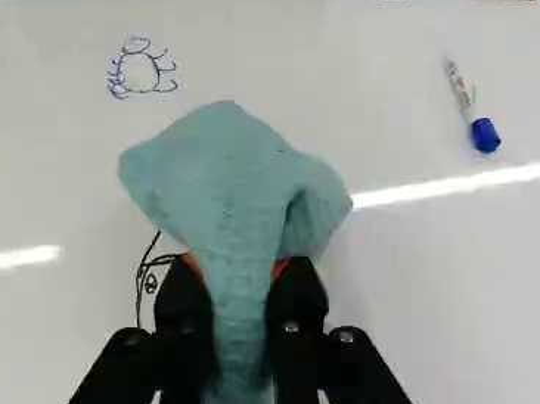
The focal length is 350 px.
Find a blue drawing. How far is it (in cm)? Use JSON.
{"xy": [142, 71], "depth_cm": 38.2}
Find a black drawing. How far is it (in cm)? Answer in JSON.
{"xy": [146, 269], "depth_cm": 27.2}
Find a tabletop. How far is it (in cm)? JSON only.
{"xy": [518, 322], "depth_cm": 23.9}
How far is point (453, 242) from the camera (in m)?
0.270
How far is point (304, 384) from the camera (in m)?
0.107
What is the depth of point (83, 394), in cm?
10.4
